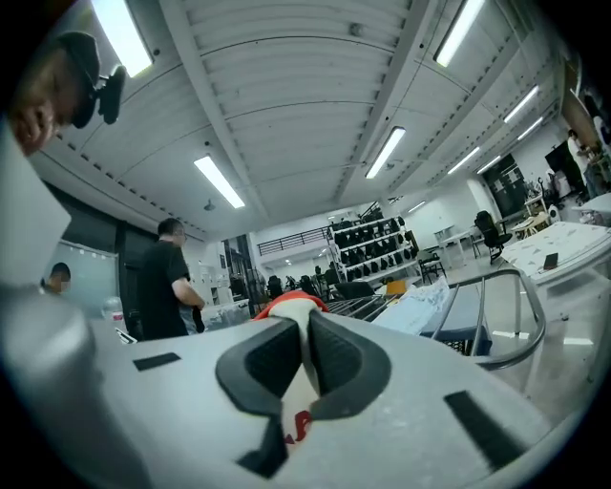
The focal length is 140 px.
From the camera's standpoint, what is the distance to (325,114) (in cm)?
149.6

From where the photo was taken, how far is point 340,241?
318.0cm

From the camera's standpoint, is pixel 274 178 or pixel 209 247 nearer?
pixel 274 178

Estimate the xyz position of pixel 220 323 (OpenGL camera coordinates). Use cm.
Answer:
(-97.3, -93.4, -132.5)

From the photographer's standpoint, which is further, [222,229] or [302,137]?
[222,229]

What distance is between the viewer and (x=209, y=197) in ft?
7.66

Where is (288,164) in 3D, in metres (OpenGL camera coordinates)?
(-0.315, 1.273, -2.270)

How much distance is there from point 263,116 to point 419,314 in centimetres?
212.4

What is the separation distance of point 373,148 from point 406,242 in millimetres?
2404

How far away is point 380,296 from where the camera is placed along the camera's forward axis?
0.77 metres

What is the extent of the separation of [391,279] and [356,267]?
119.3 centimetres

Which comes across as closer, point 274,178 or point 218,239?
point 274,178

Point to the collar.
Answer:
(285, 306)

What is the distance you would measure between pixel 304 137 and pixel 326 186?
1.59 metres

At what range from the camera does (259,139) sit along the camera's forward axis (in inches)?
64.18

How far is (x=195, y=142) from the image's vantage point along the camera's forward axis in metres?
1.28

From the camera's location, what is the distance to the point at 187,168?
1.57m

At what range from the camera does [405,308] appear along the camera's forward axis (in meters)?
0.47
